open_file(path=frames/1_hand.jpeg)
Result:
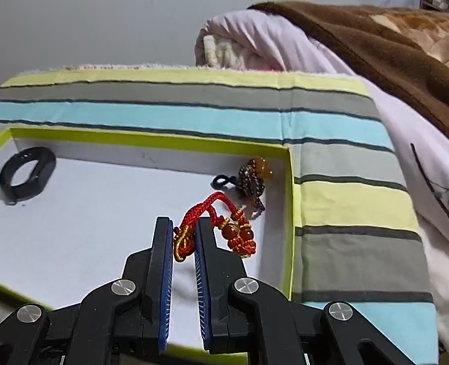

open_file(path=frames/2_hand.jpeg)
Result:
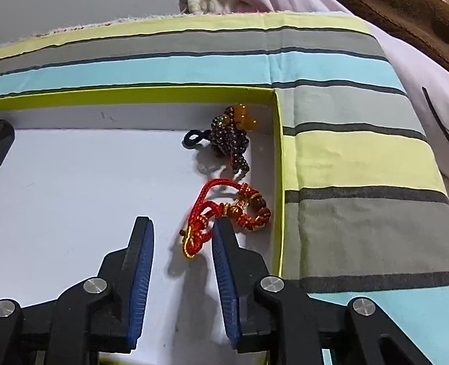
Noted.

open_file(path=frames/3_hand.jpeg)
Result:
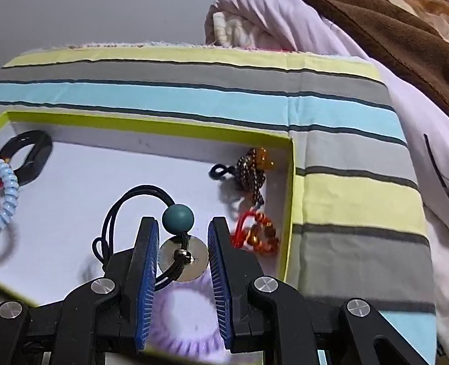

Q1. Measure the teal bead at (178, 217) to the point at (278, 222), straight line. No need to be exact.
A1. 0.09 m

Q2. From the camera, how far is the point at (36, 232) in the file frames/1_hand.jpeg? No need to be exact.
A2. 0.21 m

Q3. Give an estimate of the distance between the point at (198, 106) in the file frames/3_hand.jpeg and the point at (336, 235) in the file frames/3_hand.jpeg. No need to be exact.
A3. 0.18 m

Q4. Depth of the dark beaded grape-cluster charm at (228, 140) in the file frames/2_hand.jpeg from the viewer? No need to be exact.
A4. 0.17 m

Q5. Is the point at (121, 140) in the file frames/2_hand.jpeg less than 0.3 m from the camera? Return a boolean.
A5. True

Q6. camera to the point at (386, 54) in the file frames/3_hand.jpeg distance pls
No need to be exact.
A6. 0.45 m

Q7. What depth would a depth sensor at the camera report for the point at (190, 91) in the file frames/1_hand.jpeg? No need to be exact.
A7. 0.36 m

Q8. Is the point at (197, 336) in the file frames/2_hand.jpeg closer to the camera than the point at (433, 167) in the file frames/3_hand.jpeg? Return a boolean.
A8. True

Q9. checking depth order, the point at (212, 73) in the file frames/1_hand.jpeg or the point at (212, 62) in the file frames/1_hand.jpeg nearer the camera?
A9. The point at (212, 73) in the file frames/1_hand.jpeg

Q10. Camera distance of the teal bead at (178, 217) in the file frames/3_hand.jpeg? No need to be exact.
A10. 0.12 m

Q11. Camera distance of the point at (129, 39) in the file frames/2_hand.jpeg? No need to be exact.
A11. 0.31 m

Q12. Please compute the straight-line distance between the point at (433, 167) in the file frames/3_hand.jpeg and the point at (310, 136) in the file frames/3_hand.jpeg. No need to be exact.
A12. 0.19 m

